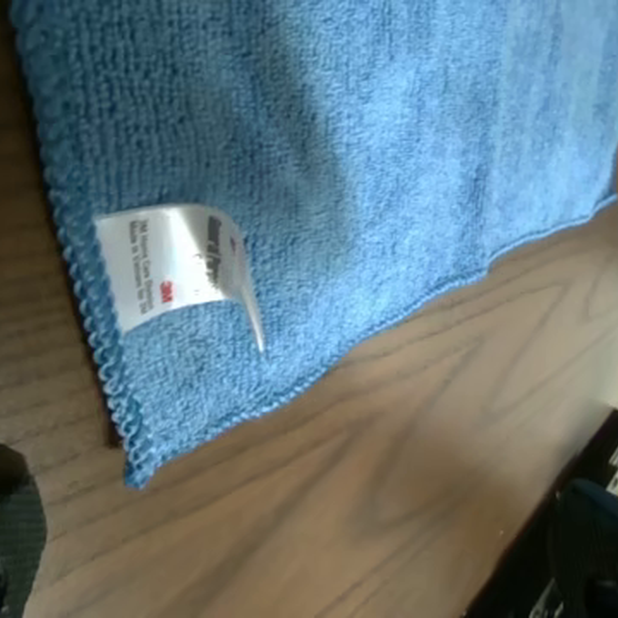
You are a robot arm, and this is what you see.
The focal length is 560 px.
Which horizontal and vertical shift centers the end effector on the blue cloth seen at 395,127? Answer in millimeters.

28 mm right and 51 mm up.

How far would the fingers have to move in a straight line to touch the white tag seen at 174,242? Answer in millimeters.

About 51 mm.

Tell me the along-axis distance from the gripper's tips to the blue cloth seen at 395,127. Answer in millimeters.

About 81 mm.

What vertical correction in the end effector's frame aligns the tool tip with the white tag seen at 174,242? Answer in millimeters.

38 mm up.

